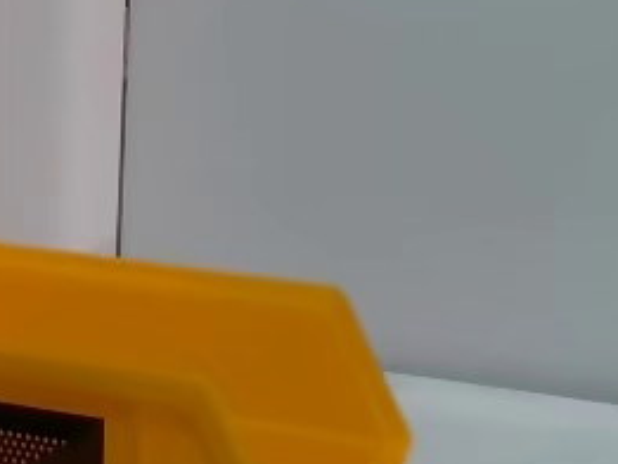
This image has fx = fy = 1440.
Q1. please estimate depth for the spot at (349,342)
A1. 58.2 centimeters

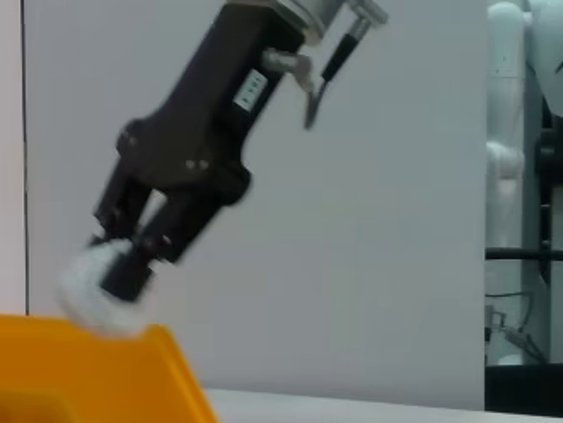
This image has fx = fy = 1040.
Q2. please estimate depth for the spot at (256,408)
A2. 83.8 centimeters

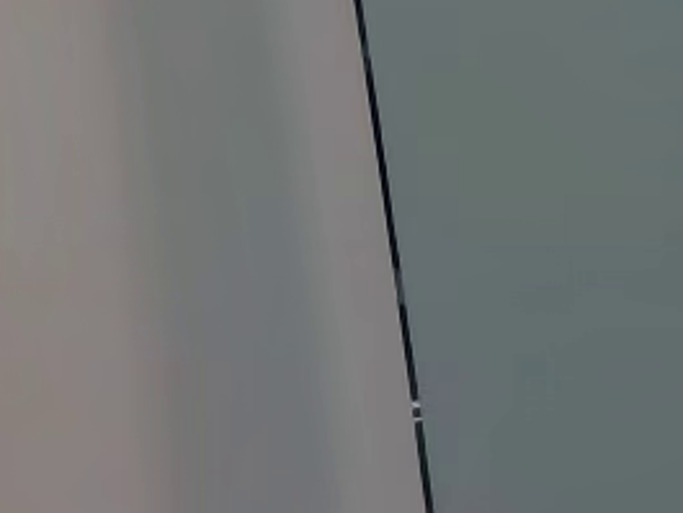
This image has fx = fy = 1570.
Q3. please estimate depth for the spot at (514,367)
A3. 71.4 centimeters

